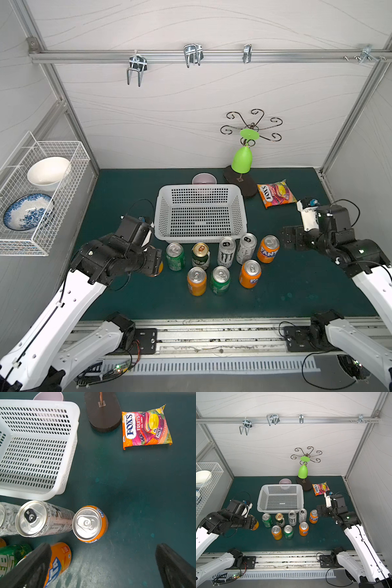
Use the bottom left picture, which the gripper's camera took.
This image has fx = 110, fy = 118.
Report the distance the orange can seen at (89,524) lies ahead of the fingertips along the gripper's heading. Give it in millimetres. 94mm.
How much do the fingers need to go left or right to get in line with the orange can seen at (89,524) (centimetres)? Left: 2.3cm.
